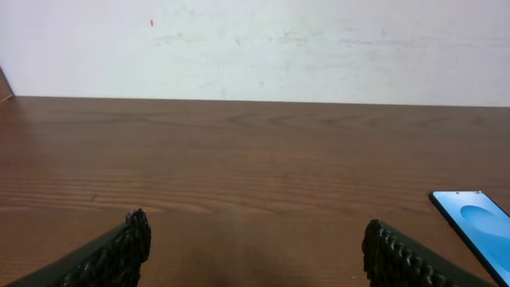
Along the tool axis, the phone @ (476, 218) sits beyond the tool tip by 0.164 meters.
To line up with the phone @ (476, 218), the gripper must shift right.
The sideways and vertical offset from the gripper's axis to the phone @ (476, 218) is 0.262 meters right and 0.142 meters down.
